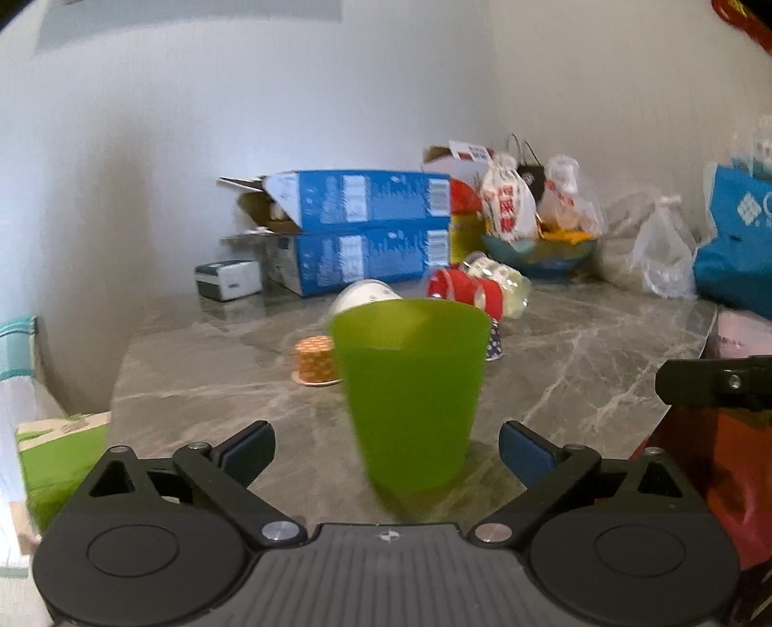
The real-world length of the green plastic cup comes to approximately 0.10 m.
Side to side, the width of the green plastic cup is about 0.06 m.
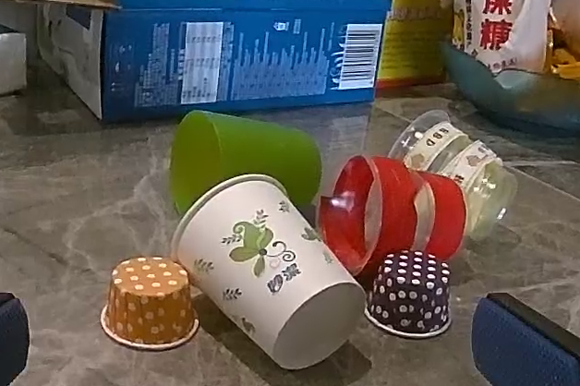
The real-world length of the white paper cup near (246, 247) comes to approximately 0.10 m.
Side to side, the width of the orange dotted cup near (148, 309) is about 0.04 m.
